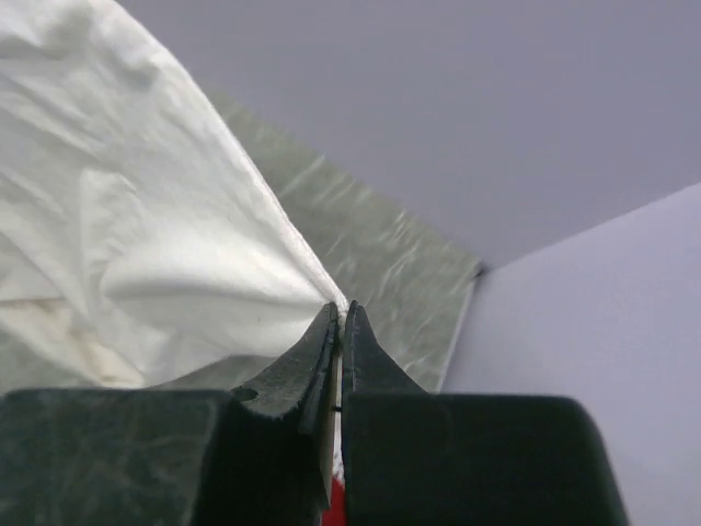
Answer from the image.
[request] Is pixel (398, 223) farther from the camera than pixel (486, 98)? (yes/no)
[reply] yes
[request] Need the closer of pixel (560, 134) and pixel (371, 207) to the camera. Tell me briefly.
[reply] Pixel (560, 134), I think.
[request] Estimate the distance between the camera and pixel (439, 191). Roughly is fine. Tell me briefly.
[reply] About 67cm.
[request] What distance separates pixel (560, 134) from pixel (587, 372)? Roughly is fine. Tell me briefly.
[reply] I'd say 28cm.
[request] Let me know the depth of pixel (587, 372). Roughly is fine. Tell me briefly.
[reply] I'd say 48cm.
